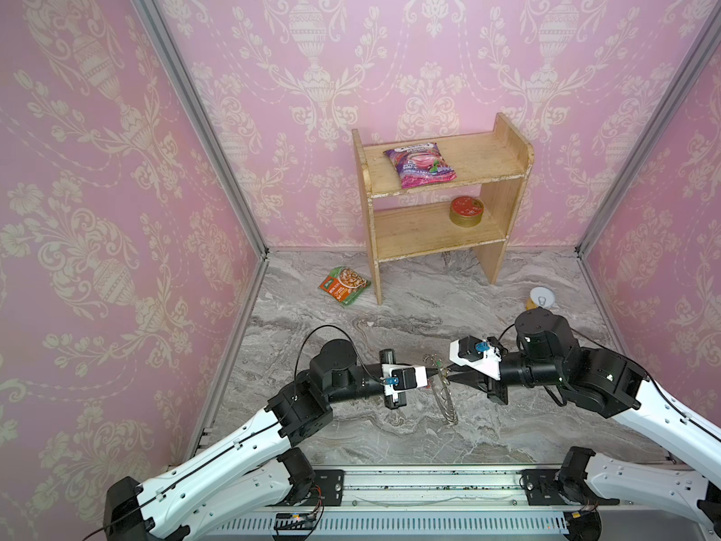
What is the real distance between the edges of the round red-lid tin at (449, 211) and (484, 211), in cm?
10.5
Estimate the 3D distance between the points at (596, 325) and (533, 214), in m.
0.41
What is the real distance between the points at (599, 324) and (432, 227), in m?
0.59
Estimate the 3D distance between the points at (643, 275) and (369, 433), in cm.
88.4
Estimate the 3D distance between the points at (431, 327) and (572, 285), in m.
0.51
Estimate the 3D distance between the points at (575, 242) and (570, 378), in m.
0.93
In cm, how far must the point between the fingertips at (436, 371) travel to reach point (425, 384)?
11.1
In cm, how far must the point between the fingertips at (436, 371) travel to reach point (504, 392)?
12.6
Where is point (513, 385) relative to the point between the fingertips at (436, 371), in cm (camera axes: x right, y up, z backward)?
11.8, -0.1, 8.1
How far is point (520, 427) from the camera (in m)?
0.83
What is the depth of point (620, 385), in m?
0.44
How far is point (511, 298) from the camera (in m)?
1.10
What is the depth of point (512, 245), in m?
1.27
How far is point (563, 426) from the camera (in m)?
0.84
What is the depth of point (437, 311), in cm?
105.9
